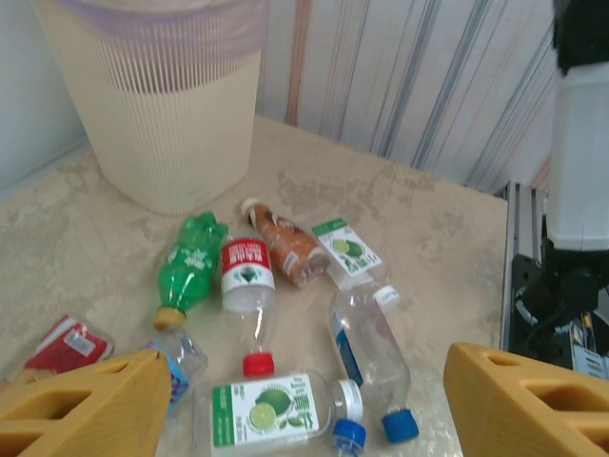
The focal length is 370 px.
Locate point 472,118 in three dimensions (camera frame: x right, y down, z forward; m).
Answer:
(0.318, -0.199, 0.682)

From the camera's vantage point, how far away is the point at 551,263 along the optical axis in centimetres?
41.7

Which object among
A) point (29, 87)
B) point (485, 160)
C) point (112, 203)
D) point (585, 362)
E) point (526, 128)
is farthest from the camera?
point (485, 160)

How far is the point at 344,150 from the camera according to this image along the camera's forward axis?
2.396ft

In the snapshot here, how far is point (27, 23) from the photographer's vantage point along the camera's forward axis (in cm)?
56.3

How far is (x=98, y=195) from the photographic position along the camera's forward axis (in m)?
0.56

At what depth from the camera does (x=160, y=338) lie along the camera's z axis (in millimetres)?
345

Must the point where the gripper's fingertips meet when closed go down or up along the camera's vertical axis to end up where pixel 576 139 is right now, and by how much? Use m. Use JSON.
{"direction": "up", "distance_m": 0.112}

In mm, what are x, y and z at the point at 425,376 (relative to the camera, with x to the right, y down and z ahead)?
(143, 171, 420)

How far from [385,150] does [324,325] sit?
47.2cm

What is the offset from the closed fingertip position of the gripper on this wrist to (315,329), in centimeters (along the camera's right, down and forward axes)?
(1.7, 9.0, 35.2)

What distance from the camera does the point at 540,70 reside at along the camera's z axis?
59.6 centimetres

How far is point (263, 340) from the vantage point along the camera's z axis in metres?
0.40

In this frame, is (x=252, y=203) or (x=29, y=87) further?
(x=29, y=87)

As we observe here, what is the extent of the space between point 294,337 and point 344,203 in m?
0.26

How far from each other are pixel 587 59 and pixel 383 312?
1.026ft

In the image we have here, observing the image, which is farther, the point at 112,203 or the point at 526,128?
the point at 526,128

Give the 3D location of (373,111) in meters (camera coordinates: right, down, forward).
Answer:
(0.148, -0.233, 0.755)

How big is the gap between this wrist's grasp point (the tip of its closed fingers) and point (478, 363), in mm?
40

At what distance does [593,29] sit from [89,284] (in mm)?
551

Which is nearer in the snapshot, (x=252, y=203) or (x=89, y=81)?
(x=89, y=81)

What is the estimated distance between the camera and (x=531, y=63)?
594mm

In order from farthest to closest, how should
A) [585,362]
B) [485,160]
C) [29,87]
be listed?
[485,160] > [29,87] > [585,362]

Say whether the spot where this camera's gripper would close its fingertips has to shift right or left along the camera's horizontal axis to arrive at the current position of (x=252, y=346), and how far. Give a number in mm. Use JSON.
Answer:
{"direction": "left", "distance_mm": 52}

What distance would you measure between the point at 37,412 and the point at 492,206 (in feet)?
2.35

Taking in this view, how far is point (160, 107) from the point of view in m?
0.42

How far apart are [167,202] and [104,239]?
0.10m
